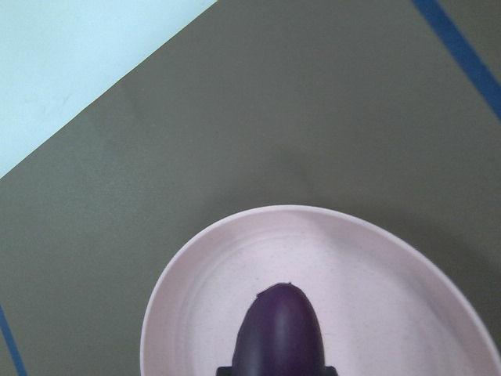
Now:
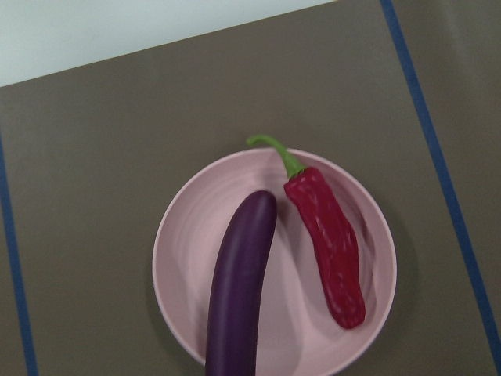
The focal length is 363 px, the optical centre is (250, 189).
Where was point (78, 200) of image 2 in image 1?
[61, 326]
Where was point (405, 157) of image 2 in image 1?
[459, 166]
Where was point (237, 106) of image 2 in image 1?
[194, 163]
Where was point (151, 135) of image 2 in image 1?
[110, 229]
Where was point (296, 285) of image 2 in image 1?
out of view
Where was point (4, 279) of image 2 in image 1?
out of view
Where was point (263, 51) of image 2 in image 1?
[206, 74]
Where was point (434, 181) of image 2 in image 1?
out of view
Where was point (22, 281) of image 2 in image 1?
out of view
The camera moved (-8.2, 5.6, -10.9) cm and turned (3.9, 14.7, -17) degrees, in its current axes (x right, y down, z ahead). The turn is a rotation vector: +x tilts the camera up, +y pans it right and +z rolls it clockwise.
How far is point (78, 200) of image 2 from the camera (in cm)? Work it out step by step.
Same point in image 1: (61, 326)
Lens distortion: small
Corrected for the turn = (61, 326) rotated by (-3.9, -14.7, 17) degrees = (-134, 295)
Shift in x = -134 - 78 = -212 px
Pixels from centre = -134 - 250 = -384 px
Depth = (focal length * move right - pixels from centre * move ahead) / shift = (363 * (-8.2) - (-384) * (-10.9)) / (-212) = (-2976.6 - 4185.6) / (-212) = -7162.2 / (-212) = 33.8 cm
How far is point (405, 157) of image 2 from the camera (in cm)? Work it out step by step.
Same point in image 1: (459, 166)
Lens distortion: small
Corrected for the turn = (459, 166) rotated by (-3.9, -14.7, 17) degrees = (345, 235)
Shift in y = 235 - 157 = 78 px
Pixels from centre = 235 - 189 = 46 px
Depth = (focal length * move down - pixels from centre * move ahead) / shift = (363 * 5.6 - 46 * (-10.9)) / 78 = (2032.8 - (-501.4)) / 78 = 2534.2 / 78 = 32.5 cm
